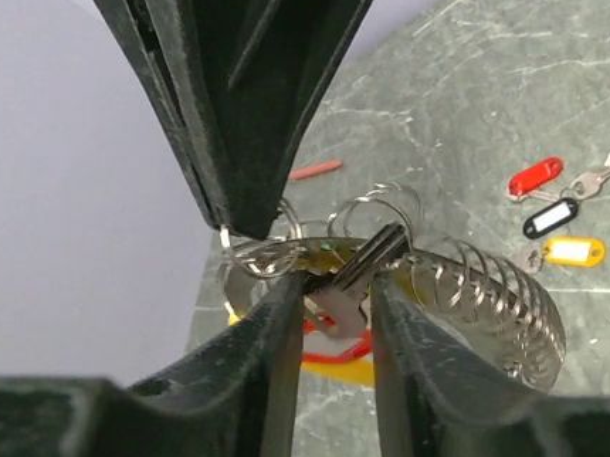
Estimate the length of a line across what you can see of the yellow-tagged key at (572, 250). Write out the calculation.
Real span ≈ 4.5 cm
Endpoints: (544, 248), (604, 253)
Apparent span = √((604 − 544)² + (253 − 248)²) = 60 px
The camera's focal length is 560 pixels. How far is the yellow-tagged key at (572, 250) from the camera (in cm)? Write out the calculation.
Depth = focal length × real span ÷ apparent span = 560 × 4.5 ÷ 60 = 42.0 cm
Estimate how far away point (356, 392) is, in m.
0.51
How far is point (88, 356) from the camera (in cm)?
67.9
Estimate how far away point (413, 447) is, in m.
0.07
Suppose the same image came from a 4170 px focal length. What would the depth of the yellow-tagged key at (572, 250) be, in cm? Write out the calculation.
Depth = focal length × real span ÷ apparent span = 4170 × 4.5 ÷ 60 = 312.8 cm
